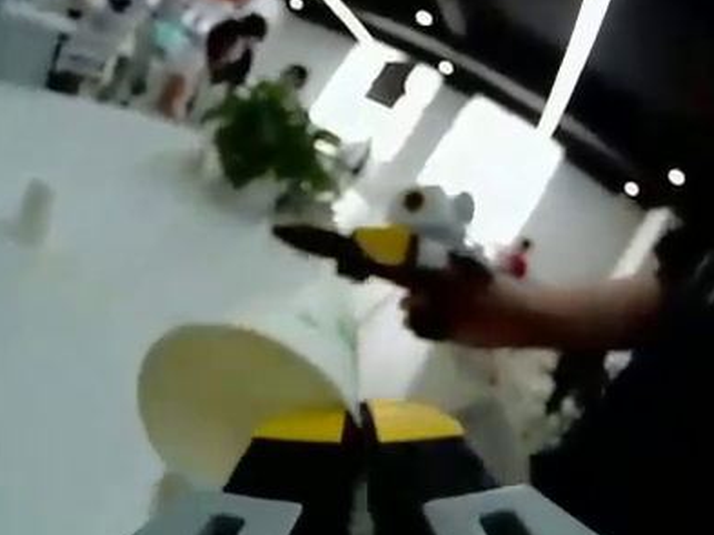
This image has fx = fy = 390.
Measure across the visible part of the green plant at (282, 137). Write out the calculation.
Actual span ≈ 31.2 cm
Opposite edges: (212, 135), (338, 140)
Apparent span = √((338 - 212)² + (140 - 135)²) = 126 px
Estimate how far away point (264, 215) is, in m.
0.98
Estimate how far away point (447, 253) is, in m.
0.35
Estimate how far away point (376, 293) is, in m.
0.95
